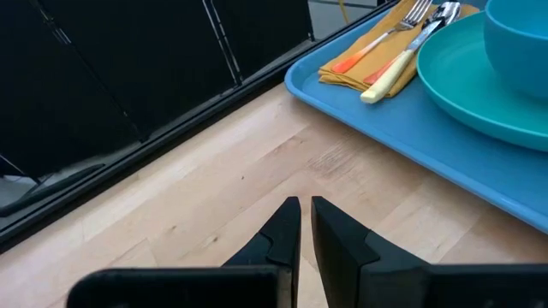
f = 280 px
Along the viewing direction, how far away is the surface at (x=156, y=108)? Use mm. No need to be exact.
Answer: 2046 mm
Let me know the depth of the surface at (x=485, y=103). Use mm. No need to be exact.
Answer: 269 mm
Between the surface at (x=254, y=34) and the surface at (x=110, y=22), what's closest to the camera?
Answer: the surface at (x=110, y=22)
